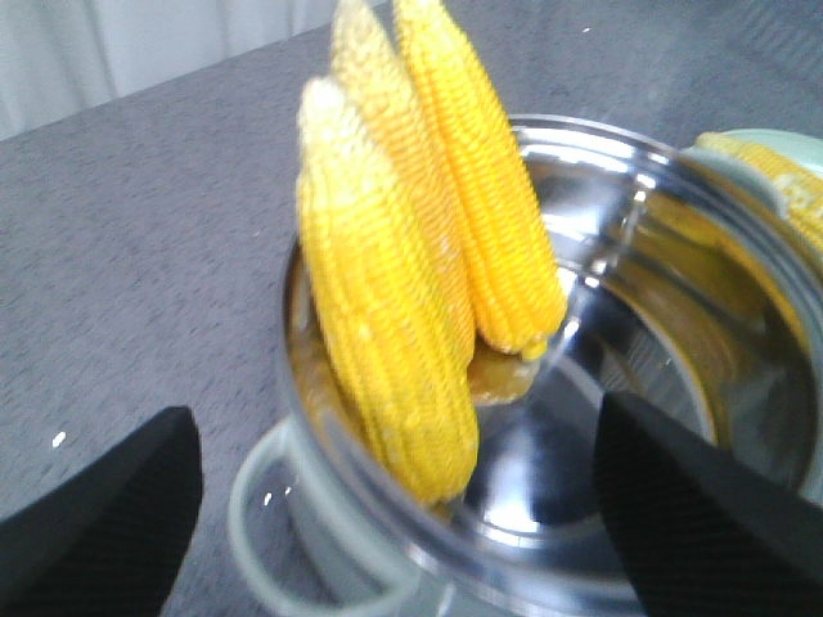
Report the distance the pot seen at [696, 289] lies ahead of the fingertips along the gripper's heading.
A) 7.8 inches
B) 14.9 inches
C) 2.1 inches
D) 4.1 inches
A) 7.8 inches
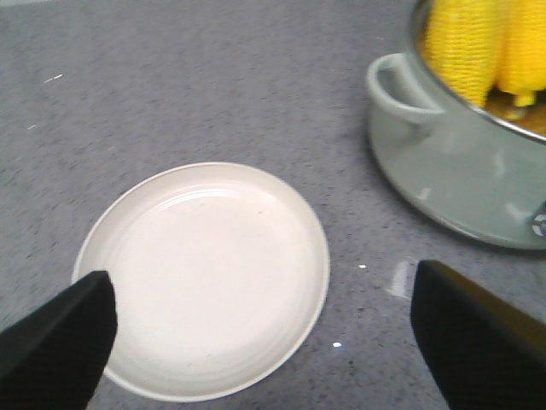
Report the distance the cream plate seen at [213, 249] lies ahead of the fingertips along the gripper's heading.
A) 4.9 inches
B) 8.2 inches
B) 8.2 inches
